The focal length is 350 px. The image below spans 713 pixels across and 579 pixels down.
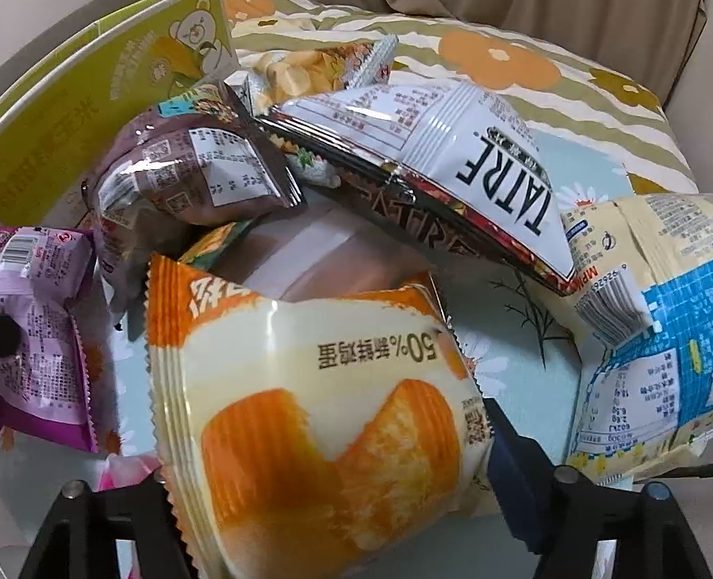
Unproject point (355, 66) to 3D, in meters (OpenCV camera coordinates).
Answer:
(-0.001, -0.125, 0.166)

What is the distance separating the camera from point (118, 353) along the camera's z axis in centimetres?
15.9

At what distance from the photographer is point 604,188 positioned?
0.196m

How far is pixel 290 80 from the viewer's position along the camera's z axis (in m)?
0.156

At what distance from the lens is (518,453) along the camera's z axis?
0.257ft

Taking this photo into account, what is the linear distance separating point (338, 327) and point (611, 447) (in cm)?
10.0

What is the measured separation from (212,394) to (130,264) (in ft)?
0.392

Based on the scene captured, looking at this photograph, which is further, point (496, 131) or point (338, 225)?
point (338, 225)

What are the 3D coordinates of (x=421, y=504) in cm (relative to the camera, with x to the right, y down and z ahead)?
(1.5, 5.1, 7.0)

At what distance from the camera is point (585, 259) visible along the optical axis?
104mm

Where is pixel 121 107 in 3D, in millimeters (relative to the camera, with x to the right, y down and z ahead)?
(-194, -154, 212)

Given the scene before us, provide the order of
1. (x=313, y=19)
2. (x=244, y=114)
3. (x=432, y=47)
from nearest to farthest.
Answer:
(x=244, y=114) → (x=432, y=47) → (x=313, y=19)

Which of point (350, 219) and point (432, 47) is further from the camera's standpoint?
point (432, 47)

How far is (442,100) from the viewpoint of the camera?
0.106 m

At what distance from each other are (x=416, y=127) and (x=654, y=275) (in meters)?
0.091

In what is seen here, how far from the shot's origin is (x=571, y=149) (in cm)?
22.5

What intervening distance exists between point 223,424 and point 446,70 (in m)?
0.808

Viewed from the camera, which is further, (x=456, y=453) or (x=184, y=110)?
(x=184, y=110)

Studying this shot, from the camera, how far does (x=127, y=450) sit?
0.132m

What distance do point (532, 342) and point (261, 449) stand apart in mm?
130

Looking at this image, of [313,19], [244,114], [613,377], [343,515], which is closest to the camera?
[343,515]

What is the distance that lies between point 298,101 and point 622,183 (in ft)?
0.785

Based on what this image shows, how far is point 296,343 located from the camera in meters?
0.074
